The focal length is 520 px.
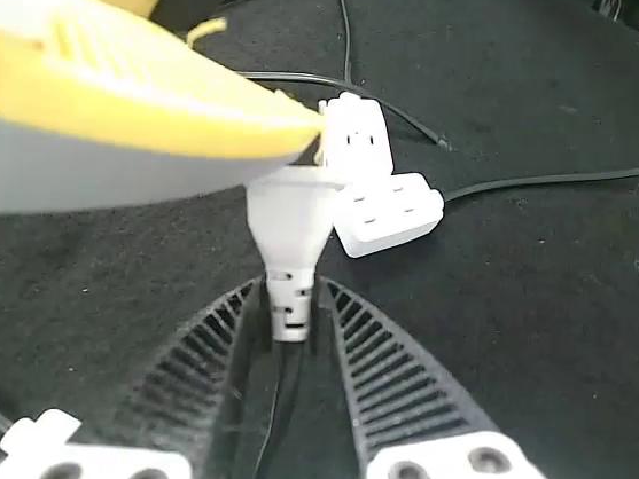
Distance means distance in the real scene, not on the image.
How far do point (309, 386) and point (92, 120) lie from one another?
0.575 ft

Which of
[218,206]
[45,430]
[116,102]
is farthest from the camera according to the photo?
[218,206]

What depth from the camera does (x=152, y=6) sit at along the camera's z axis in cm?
11.3

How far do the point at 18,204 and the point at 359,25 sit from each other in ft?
0.968

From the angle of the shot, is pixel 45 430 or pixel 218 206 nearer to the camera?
pixel 45 430

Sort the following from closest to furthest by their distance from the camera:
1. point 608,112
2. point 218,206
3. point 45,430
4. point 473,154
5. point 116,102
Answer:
point 116,102 → point 45,430 → point 218,206 → point 473,154 → point 608,112

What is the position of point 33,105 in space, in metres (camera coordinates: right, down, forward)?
(-0.034, -0.016, 0.062)

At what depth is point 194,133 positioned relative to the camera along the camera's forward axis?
7.7 cm

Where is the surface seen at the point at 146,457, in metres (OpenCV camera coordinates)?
(-0.024, 0.030, 0.074)

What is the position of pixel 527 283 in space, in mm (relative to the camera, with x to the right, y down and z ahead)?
(103, 22, 257)

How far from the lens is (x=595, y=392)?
23.6 centimetres

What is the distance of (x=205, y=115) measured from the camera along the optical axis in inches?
3.03

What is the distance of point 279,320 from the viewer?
4.86 inches

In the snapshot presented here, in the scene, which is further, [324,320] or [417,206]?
[417,206]

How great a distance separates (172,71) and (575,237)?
0.827ft

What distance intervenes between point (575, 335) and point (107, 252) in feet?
0.725

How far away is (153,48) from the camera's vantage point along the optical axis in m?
0.076

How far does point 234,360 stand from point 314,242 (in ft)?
0.110

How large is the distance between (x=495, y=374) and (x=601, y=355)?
0.180ft

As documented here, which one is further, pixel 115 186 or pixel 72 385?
pixel 72 385

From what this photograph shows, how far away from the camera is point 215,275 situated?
9.44 inches

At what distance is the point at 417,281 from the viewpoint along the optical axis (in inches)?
9.88

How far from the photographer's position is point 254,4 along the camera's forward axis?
0.327 m
